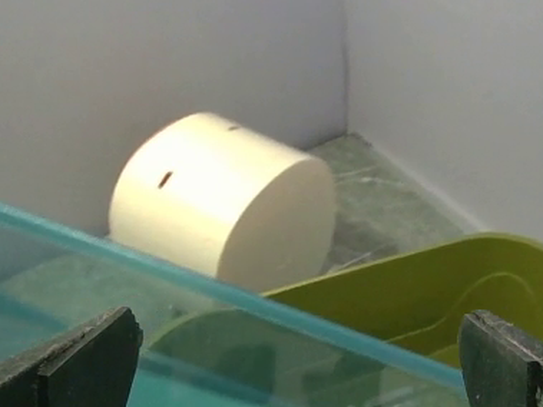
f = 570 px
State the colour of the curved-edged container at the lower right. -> The container is olive green.
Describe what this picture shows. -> A cream cylinder lies on its side on a grey surface near a corner of pale walls, behind a green container and a clear, teal-edged panel, with two dark gripper fingers at the bottom.
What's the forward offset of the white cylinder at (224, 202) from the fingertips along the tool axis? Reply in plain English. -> The fingertips would come level with the white cylinder at (224, 202) after a forward move of 32.3 cm.
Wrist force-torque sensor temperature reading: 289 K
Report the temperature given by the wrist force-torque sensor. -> 289 K
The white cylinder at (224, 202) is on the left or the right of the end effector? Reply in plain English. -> In the photo, the white cylinder at (224, 202) is found to the left of the gripper.
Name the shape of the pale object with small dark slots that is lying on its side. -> A cylinder
